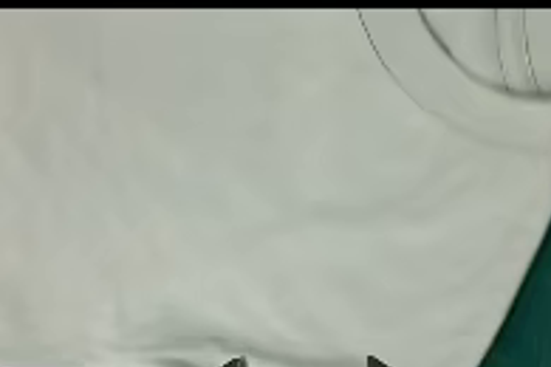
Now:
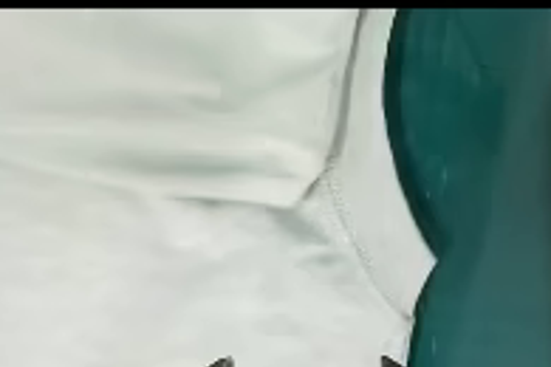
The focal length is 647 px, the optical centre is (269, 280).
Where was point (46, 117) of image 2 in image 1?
out of view
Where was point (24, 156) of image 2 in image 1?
out of view
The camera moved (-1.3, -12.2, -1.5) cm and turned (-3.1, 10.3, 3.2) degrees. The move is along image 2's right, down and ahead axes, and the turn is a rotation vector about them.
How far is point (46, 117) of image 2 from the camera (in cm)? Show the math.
Same point in image 1: out of view, so can't triangulate
Depth ≈ 25.0 cm
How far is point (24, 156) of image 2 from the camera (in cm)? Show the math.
Same point in image 1: out of view, so can't triangulate
Depth ≈ 25.8 cm
